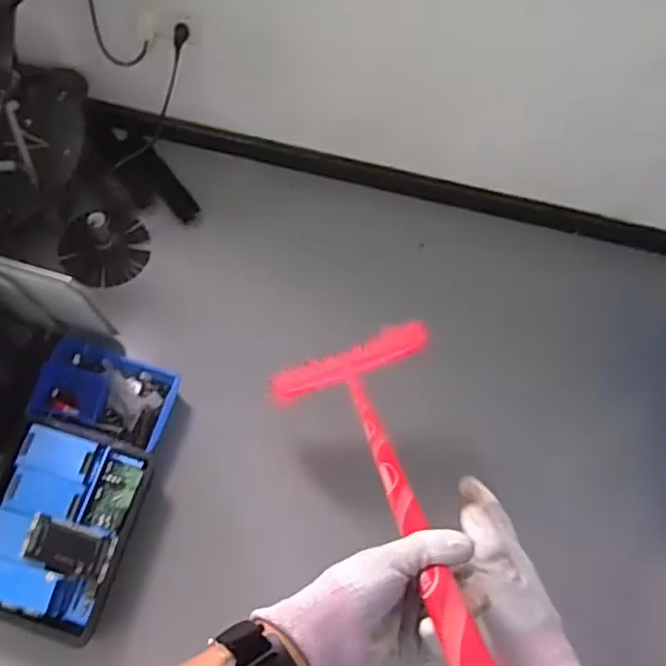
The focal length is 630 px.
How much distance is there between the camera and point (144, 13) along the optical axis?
4.701 feet

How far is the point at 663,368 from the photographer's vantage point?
1.747 m

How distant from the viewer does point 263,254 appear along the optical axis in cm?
181.1

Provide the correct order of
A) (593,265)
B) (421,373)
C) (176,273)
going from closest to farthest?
(176,273) < (593,265) < (421,373)

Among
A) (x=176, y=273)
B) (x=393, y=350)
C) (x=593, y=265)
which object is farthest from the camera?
(x=593, y=265)

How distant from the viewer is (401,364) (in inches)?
81.24

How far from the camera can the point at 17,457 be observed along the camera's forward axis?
1.160 meters

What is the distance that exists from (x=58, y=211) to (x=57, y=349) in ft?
1.185

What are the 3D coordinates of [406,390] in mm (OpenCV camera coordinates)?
(220, 198, 2080)

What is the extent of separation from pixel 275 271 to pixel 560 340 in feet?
2.693

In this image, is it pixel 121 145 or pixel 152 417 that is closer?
pixel 152 417

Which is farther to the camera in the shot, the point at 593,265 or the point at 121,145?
the point at 593,265

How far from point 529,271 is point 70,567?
145.2 cm

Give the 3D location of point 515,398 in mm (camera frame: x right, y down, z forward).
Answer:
(520, 209, 1970)

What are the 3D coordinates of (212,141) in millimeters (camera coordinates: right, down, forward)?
(-311, -464, 1609)

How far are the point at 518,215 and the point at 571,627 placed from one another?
1.135 m

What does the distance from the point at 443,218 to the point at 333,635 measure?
5.500 ft

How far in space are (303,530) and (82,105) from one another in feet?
3.885

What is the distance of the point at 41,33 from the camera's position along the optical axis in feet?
4.708

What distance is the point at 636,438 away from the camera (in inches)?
70.13

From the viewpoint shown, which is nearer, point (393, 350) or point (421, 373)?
point (393, 350)

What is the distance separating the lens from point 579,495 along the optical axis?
1.851m

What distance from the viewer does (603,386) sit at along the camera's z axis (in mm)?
1847
